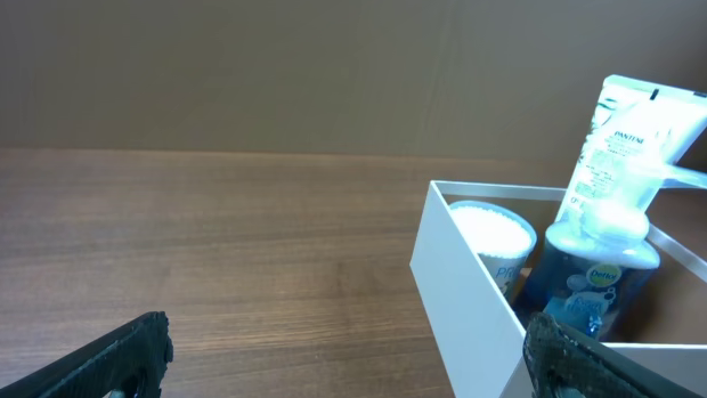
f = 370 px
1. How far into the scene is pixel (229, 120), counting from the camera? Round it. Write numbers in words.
Fifty-seven centimetres.
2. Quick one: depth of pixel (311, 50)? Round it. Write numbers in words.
Fifty-four centimetres.
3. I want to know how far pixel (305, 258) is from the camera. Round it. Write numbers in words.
Thirty-nine centimetres.
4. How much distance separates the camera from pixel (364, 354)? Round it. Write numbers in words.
Twenty-nine centimetres.
